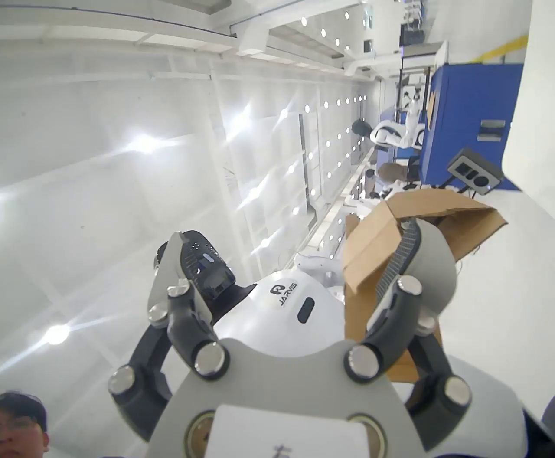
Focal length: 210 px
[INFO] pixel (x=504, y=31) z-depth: 7.0 ft
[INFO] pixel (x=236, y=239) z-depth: 14.9 ft
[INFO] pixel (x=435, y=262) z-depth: 0.3 ft
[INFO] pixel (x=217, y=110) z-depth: 13.2 ft
